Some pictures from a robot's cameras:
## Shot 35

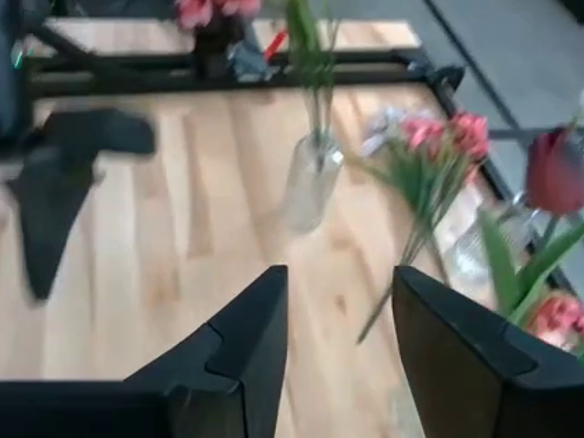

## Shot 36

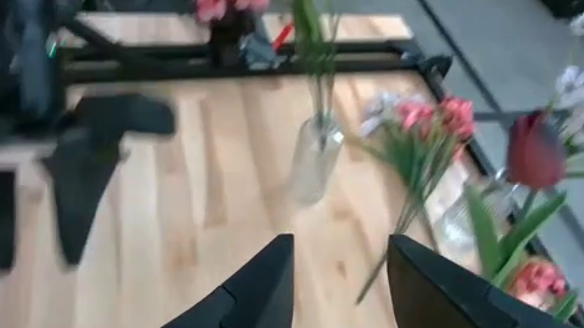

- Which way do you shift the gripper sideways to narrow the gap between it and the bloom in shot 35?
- right
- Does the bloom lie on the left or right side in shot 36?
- right
